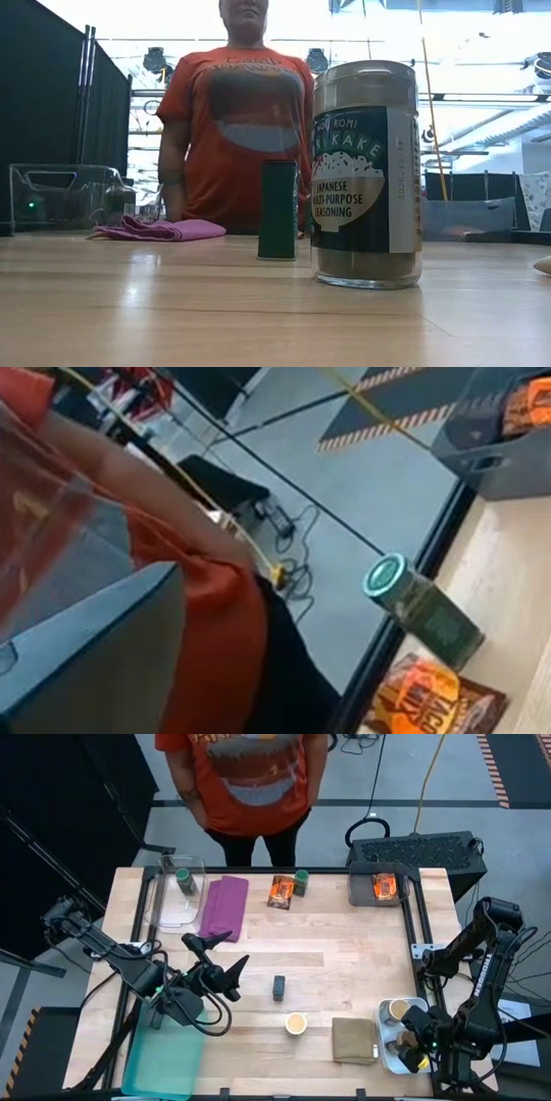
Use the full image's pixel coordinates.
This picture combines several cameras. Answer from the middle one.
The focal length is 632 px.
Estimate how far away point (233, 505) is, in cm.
345.3
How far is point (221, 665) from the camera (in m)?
0.70
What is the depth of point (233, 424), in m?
5.54
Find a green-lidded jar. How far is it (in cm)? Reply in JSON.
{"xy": [416, 600], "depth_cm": 50.8}
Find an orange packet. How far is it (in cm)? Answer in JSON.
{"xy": [433, 709], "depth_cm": 51.0}
